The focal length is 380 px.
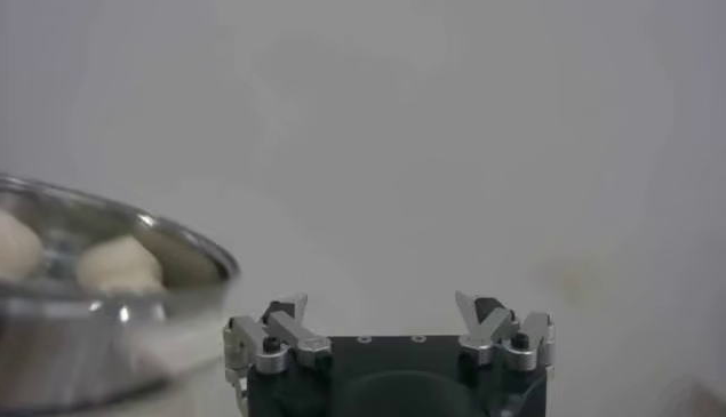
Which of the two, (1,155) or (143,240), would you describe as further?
(1,155)

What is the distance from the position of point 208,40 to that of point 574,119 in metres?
0.660

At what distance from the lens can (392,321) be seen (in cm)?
60.9

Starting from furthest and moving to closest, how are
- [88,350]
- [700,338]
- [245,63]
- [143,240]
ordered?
[245,63]
[700,338]
[143,240]
[88,350]

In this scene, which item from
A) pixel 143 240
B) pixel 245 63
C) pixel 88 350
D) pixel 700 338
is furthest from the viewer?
pixel 245 63

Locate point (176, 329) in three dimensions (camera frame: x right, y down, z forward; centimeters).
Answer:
(-12.0, 7.8, 24.1)

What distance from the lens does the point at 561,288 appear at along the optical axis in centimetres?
58.0

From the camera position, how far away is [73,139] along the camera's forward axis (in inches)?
29.10

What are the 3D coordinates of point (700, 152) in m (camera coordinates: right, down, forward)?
(0.513, -0.085, 0.565)

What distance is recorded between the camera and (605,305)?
22.46 inches

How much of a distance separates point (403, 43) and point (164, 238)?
49.3cm

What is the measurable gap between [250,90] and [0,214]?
1.365 feet

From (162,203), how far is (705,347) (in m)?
0.920

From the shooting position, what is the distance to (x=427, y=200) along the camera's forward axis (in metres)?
0.618

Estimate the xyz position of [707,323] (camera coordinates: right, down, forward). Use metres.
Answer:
(0.514, 0.172, 0.552)

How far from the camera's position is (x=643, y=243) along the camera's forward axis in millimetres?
570

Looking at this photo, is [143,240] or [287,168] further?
[287,168]

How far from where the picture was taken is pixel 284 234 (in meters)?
0.653

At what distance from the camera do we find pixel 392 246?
0.620 metres

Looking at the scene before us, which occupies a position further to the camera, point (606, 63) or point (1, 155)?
point (1, 155)

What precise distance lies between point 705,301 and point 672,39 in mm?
406

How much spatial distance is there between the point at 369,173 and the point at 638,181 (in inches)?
16.55

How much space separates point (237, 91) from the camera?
695 millimetres
